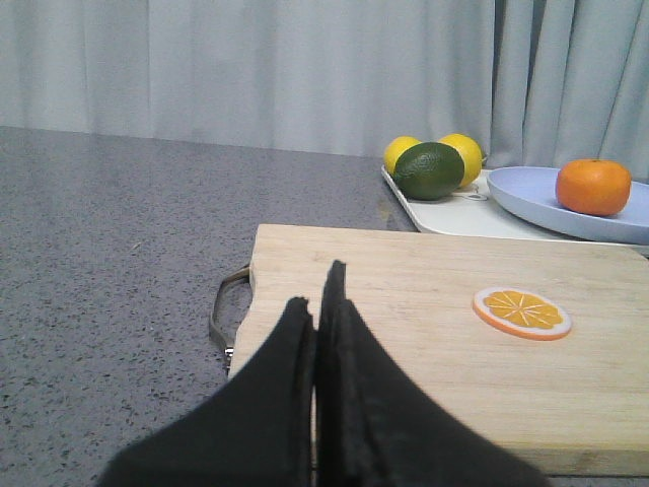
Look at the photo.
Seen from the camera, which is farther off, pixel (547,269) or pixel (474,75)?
pixel (474,75)

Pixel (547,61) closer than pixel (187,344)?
No

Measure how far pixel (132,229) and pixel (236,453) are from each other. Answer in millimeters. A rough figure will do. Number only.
398

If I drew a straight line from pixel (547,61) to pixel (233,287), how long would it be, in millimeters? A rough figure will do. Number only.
633

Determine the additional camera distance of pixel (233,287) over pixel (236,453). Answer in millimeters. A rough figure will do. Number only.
284

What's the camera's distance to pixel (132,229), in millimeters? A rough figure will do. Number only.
425

